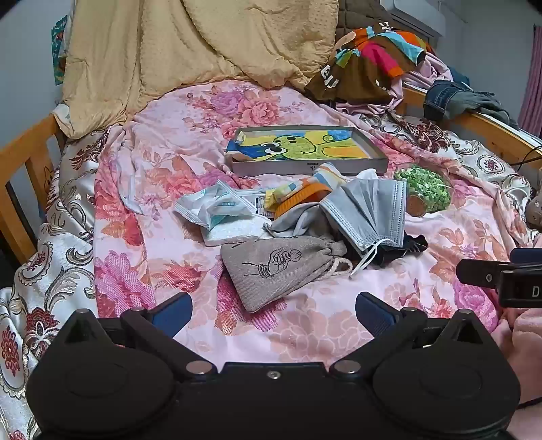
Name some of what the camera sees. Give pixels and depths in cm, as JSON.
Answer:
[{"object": "yellow quilt", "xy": [190, 51], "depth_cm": 74.1}, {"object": "grey drawstring pouch", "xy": [278, 267], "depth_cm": 26.3}, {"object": "colourful garment", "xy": [369, 58], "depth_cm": 67.9}, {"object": "striped cloth", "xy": [322, 176], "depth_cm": 35.6}, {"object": "shallow grey box", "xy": [307, 166], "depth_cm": 51.4}]

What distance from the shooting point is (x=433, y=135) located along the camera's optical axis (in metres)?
0.568

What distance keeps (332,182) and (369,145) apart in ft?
1.126

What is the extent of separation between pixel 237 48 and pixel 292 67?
0.251 m

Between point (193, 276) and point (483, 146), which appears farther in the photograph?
point (483, 146)

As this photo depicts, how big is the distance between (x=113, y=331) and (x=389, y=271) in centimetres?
28.8

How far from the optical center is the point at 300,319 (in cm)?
24.0

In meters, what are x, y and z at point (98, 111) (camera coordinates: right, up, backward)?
(-0.544, 0.378, -0.579)

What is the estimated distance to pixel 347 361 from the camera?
6.2cm

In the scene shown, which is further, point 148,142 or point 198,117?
point 198,117

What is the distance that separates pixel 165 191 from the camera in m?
0.345

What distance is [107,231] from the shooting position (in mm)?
241

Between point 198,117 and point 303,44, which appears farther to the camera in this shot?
point 303,44

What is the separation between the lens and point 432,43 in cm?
152.6

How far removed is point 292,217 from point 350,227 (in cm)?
7.8

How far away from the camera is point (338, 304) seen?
0.772 ft

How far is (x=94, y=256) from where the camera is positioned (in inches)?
8.68

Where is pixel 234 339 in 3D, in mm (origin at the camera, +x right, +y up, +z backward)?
(-39, -105, -235)
